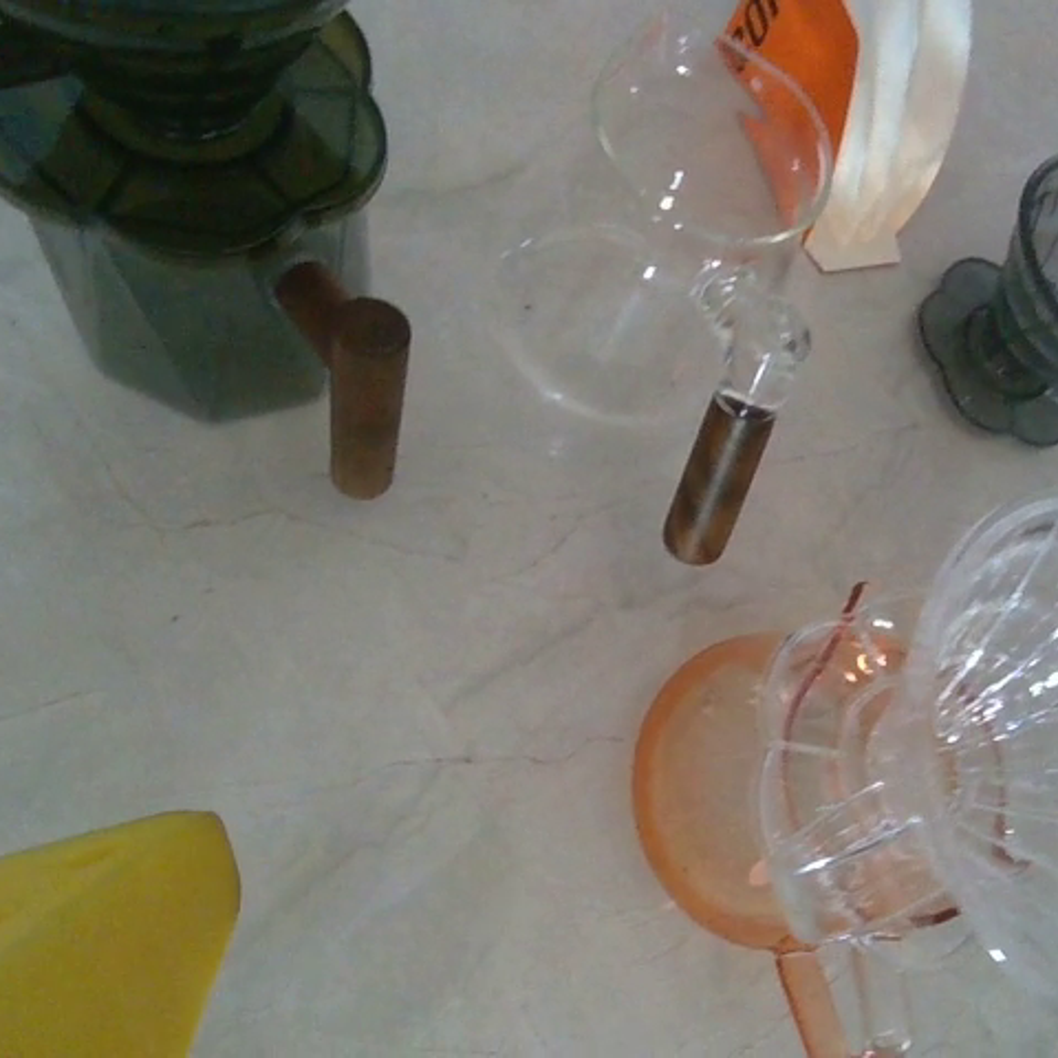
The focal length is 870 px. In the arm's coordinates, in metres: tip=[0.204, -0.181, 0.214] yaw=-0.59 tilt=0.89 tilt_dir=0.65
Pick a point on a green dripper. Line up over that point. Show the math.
Green dripper: at (190, 243)
Going straight down, the gripper lands at: (431, 865)
Gap right in the image ≈ -0.079 m
Gap up in the image ≈ 0.136 m
Image right, in the arm's axes = (cos(yaw), sin(yaw)) = (cos(-0.59), sin(-0.59)) = (0.831, -0.556)
Image up, in the arm's axes = (-sin(yaw), cos(yaw)) = (0.556, 0.831)
Move = gap right * image right + gap up * image up = -0.079 * (0.831, -0.556) + 0.136 * (0.556, 0.831) = (0.010, 0.157) m
Target = tip + move = (0.204, -0.181) + (0.010, 0.157) = (0.214, -0.024) m
Distance to move = sqrt(0.010^2 + 0.157^2) = 0.157 m
Lined up to begin with (within 0.02 m)? 0.157 >= 0.02, so no
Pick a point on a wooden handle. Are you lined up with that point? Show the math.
Wooden handle: at (719, 474)
Going straight down, the gripper lands at: (431, 865)
Gap right in the image ≈ 0.067 m
Gap up in the image ≈ 0.111 m
Image right, in the arm's axes = (cos(yaw), sin(yaw)) = (cos(-0.59), sin(-0.59)) = (0.831, -0.556)
Image up, in the arm's axes = (-sin(yaw), cos(yaw)) = (0.556, 0.831)
Move = gap right * image right + gap up * image up = 0.067 * (0.831, -0.556) + 0.111 * (0.556, 0.831) = (0.117, 0.055) m
Target = tip + move = (0.204, -0.181) + (0.117, 0.055) = (0.321, -0.126) m
Distance to move = sqrt(0.117^2 + 0.055^2) = 0.129 m
Lined up (within 0.02 m)? 0.129 >= 0.02, so no
